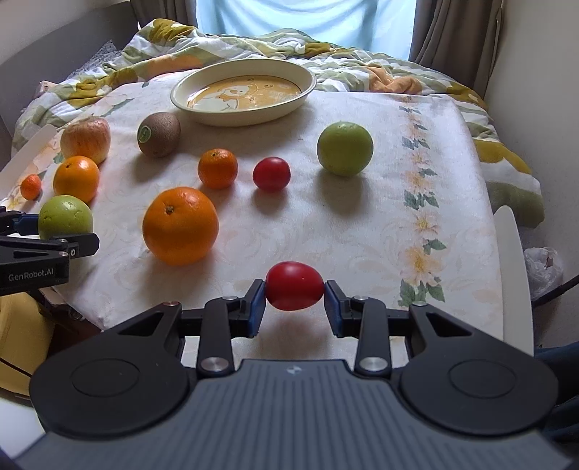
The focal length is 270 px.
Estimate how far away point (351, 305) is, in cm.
10.4
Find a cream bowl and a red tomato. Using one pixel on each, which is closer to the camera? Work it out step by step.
Cream bowl: at (292, 72), depth ≈ 36.6 cm
Red tomato: at (294, 286), depth ≈ 13.1 cm
Compare the depths: 13.1 < 36.6
Closer to the camera: red tomato
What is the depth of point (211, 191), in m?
0.24
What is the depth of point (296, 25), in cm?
125.8
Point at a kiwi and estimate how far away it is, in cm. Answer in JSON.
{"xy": [159, 129], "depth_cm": 24.8}
